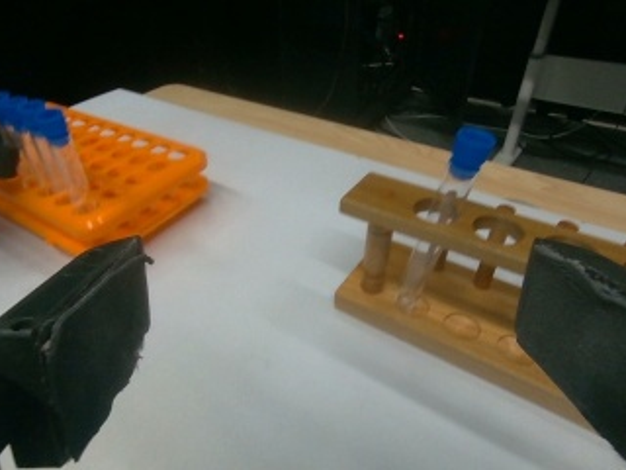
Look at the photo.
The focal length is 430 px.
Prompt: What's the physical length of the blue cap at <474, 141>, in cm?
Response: I'd say 2.3 centimeters.

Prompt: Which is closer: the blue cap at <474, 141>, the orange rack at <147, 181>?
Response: The closer one is the blue cap.

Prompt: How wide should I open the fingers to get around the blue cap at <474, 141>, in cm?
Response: My estimate is 1.4 centimeters.

